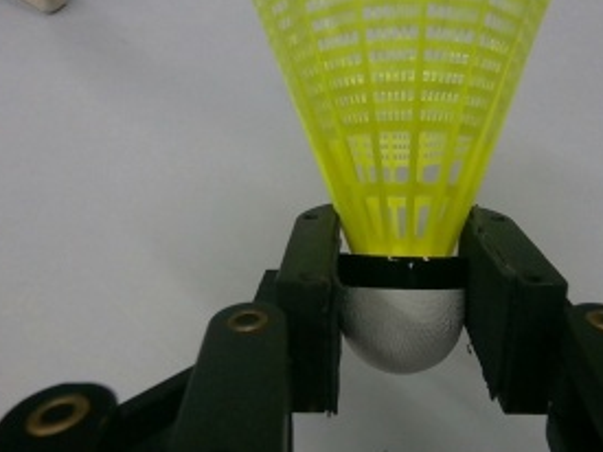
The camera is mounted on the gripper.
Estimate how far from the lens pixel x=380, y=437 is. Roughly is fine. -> 135 mm
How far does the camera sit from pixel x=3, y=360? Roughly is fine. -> 161 mm
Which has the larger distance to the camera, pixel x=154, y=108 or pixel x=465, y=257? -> pixel x=154, y=108
